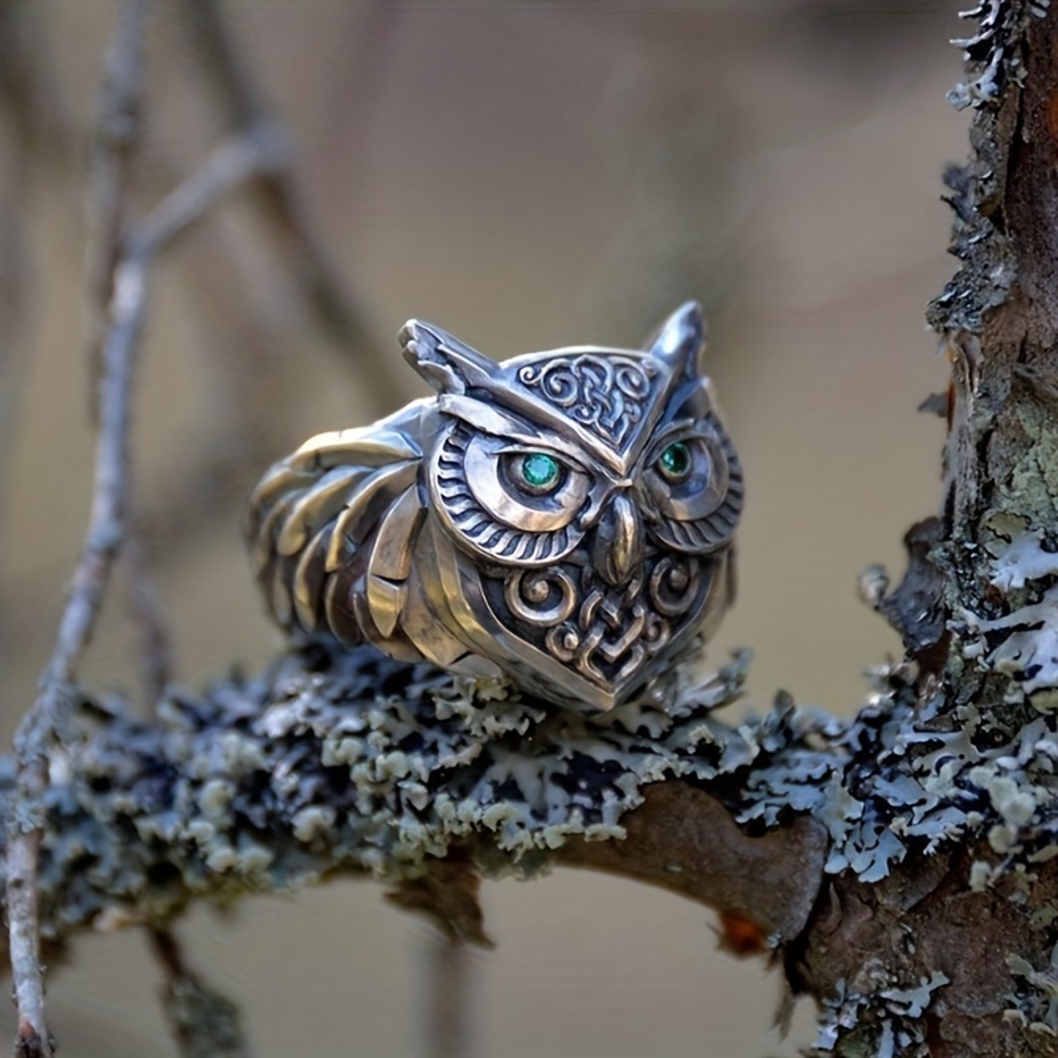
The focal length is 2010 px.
how long is the owl ring
I need it in cm. Roughly is fine. Spell it out.
Three centimetres
Measure the width of the owl ring from the image. I need it in cm. Roughly is fine. Spell it out.
Two centimetres
Please tell me the depth of the owl ring as seen from the camera. I need it in cm. Roughly is fine. Spell it out.
Twelve centimetres
